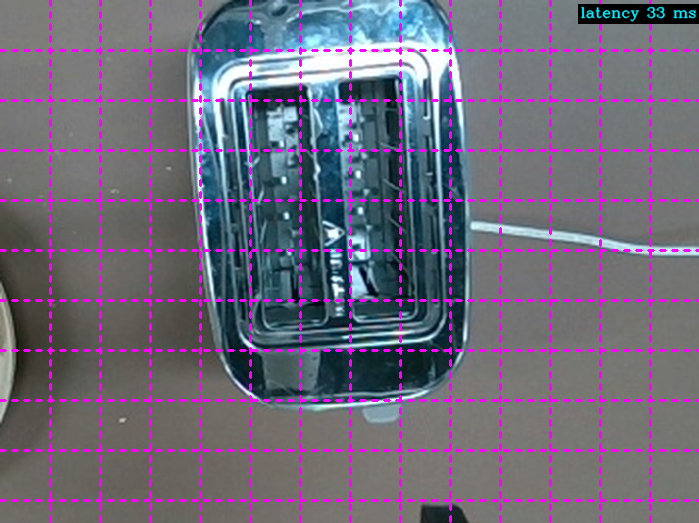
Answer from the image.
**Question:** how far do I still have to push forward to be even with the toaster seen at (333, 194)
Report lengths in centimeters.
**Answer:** 29.0 cm

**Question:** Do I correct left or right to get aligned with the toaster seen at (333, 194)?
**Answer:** right

